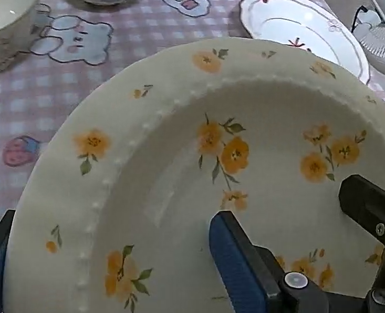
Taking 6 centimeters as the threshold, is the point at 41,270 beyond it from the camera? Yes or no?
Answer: Yes
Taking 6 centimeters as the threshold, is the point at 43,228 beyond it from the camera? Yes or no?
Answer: Yes
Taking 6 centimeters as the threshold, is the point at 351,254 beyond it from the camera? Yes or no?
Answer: Yes
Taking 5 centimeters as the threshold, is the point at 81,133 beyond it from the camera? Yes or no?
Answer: Yes
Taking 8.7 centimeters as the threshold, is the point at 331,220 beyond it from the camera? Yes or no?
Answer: Yes
